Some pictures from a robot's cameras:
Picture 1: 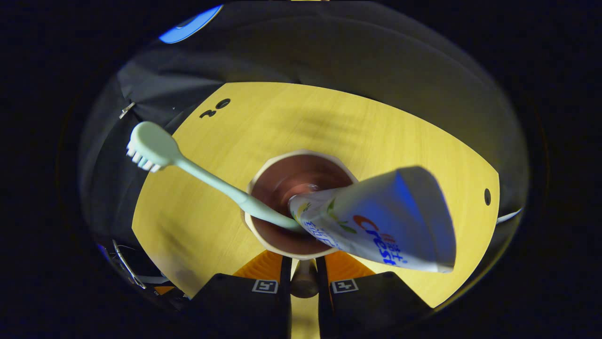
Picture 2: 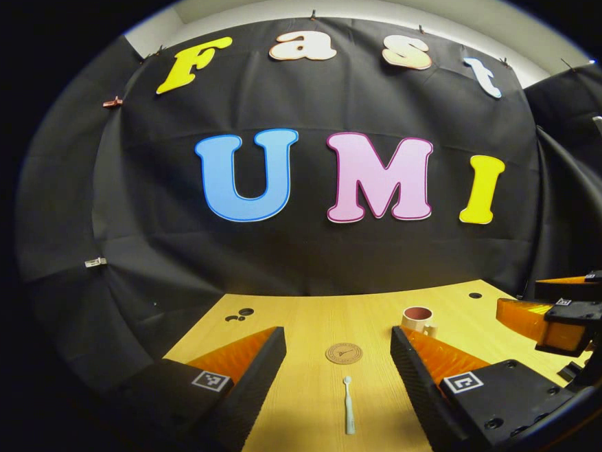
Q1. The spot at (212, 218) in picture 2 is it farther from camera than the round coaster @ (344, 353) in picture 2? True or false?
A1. True

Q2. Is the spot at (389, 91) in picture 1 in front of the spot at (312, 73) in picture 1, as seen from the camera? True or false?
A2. True

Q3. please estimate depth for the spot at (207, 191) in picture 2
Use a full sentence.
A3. The camera sees the spot at (207, 191) in picture 2 at a depth of 66.1 centimetres.

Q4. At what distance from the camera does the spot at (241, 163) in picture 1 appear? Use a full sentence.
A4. The distance from the camera to the spot at (241, 163) in picture 1 is 28.3 centimetres.

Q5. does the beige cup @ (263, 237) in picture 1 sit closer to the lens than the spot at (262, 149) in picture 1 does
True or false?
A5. True

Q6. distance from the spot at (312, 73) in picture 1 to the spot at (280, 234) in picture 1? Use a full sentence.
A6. A string stretched from the spot at (312, 73) in picture 1 to the spot at (280, 234) in picture 1 would measure 37.9 centimetres.

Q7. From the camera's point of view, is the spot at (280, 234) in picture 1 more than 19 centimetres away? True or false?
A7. False

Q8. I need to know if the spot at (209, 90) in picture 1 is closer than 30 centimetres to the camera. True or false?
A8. False

